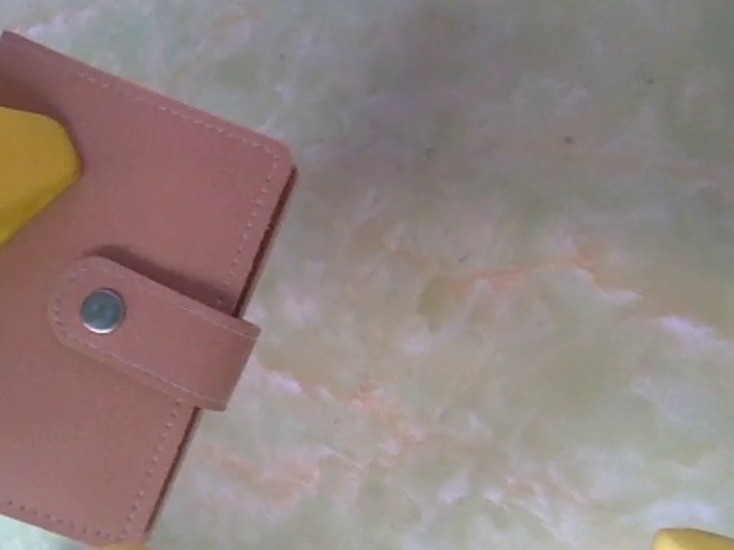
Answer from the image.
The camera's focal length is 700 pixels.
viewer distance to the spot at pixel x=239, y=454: 29.1 cm
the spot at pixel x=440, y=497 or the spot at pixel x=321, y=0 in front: the spot at pixel x=440, y=497
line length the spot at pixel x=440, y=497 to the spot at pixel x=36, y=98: 17.4 cm
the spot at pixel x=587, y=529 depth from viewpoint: 21.1 cm
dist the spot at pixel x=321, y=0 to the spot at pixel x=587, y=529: 23.1 cm
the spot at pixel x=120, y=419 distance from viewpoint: 16.1 cm
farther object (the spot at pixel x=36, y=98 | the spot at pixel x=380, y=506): the spot at pixel x=380, y=506
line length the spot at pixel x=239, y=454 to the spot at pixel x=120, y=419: 13.6 cm
